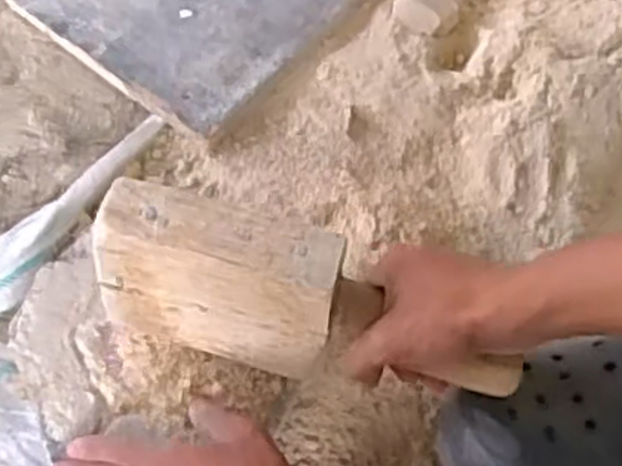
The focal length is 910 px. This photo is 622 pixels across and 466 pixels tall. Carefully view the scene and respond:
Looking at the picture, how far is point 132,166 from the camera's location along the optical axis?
691mm

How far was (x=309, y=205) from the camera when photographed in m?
0.649

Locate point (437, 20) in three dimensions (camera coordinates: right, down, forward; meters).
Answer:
(0.096, -0.162, 0.701)

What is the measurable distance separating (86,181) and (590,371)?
0.380 meters

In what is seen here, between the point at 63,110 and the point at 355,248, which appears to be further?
the point at 63,110

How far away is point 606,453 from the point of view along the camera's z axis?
528 mm

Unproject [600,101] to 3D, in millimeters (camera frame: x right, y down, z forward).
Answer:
(203, -92, 653)

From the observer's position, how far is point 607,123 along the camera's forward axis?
65.0cm

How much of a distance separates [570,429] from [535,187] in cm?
17.6

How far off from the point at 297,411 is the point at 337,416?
0.027 metres

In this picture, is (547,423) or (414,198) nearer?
(547,423)

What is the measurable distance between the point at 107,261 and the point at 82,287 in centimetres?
8.8

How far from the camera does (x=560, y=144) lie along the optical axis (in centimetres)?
64.4

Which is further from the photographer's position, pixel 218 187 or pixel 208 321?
pixel 218 187

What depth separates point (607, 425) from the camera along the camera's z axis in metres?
0.539

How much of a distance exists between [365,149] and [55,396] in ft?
0.918

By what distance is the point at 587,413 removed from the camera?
54.4 centimetres

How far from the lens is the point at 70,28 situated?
733 mm

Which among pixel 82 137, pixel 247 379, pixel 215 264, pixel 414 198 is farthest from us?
pixel 82 137

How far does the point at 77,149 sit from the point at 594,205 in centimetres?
39.2

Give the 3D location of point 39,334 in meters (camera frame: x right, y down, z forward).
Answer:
(-0.181, 0.068, 0.597)

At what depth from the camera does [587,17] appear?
0.689m

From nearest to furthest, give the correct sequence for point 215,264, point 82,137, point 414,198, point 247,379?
point 215,264
point 247,379
point 414,198
point 82,137
